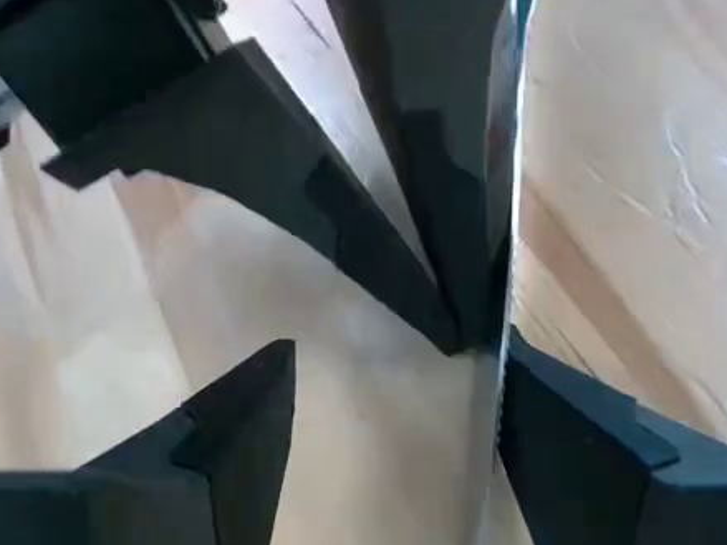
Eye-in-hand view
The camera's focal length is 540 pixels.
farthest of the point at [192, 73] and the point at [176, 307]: point at [176, 307]
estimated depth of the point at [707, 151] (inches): 3.9
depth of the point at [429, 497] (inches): 4.2
